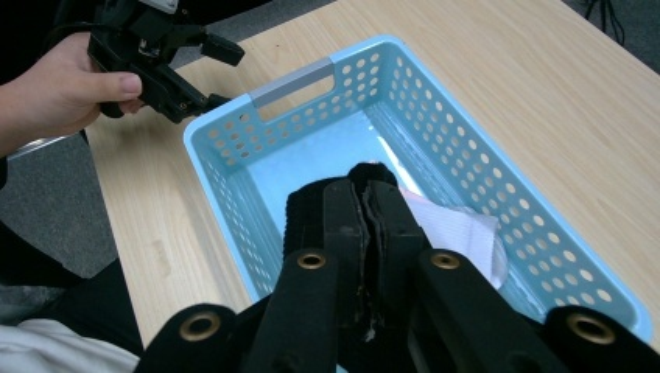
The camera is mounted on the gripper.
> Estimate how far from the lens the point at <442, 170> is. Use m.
0.332 m
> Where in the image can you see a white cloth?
<459, 233>
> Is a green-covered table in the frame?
no
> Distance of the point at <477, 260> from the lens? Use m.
0.274 m
